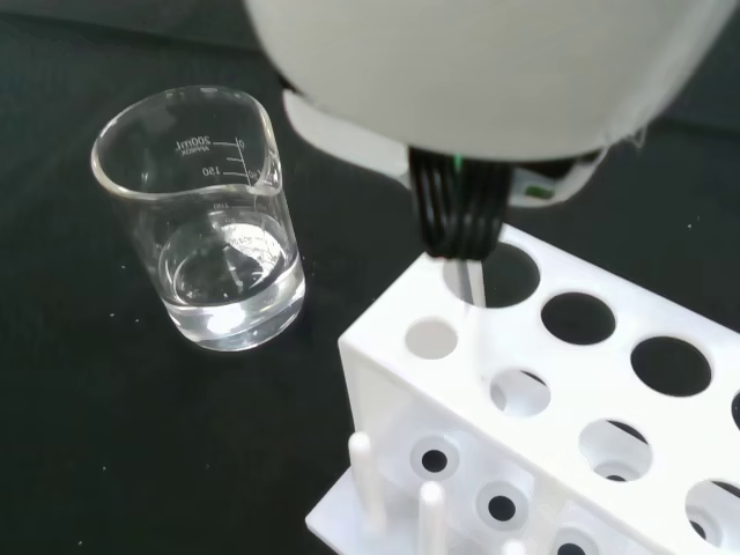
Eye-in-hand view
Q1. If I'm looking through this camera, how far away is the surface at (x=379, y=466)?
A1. Roughly 0.278 meters

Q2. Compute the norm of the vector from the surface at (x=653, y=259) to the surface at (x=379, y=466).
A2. Roughly 0.167 meters

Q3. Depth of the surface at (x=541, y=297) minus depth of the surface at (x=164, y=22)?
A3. Roughly -0.301 meters

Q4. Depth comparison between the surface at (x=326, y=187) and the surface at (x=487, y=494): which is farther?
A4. The surface at (x=326, y=187)

